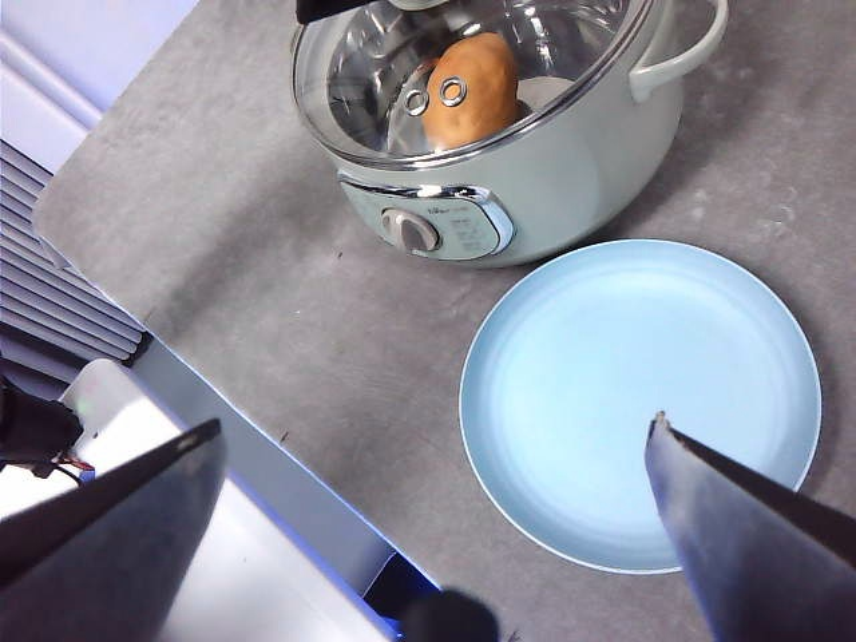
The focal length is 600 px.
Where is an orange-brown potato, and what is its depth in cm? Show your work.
Pixel: (479, 59)
Edges: (430, 102), (517, 75)
Apparent span = sqrt((517 - 430)**2 + (102 - 75)**2) = 91 px
Physical span ~ 6.2 cm
Distance from the camera = focal length * physical span / apparent span = 600 * 6.2 / 91 = 40.9 cm
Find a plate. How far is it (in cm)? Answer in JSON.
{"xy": [622, 331], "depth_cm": 38.8}
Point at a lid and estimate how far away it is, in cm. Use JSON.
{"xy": [399, 87], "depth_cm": 47.5}
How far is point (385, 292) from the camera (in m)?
0.482
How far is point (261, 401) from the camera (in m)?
0.483
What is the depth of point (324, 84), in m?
0.429
